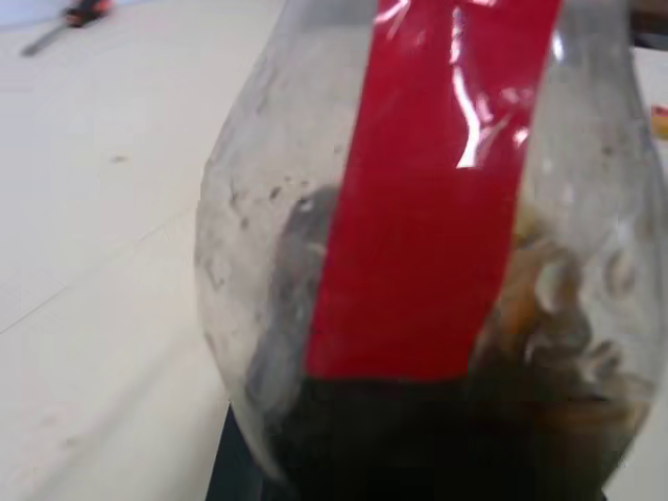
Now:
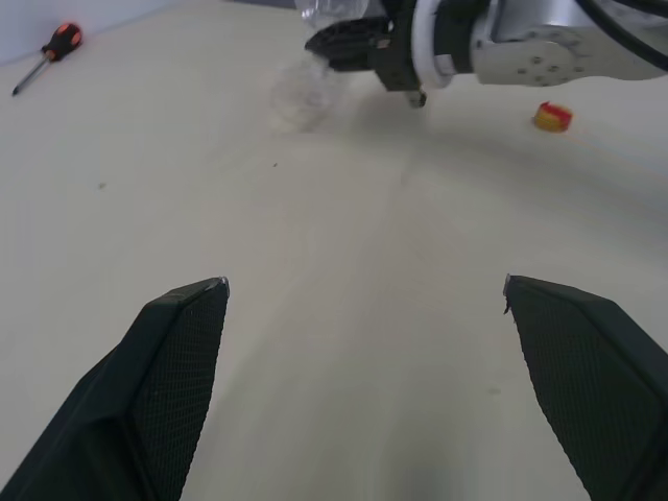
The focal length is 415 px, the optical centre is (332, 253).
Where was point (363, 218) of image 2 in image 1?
hidden
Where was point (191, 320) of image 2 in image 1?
on the gripper
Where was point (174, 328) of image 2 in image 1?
on the gripper
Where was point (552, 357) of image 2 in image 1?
on the gripper
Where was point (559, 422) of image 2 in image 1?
on the gripper
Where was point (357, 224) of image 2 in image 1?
hidden
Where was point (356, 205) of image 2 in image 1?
hidden
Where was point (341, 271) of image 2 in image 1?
hidden
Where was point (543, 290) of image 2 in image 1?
on the gripper
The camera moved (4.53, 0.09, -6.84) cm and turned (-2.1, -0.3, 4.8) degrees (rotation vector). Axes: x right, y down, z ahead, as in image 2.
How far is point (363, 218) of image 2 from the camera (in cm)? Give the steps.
Same point in image 1: hidden, so can't triangulate
Depth by eye: about 27.2 cm
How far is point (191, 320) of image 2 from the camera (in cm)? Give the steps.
Same point in image 1: it moves with the camera, so can't triangulate
Depth by eye: about 7.9 cm
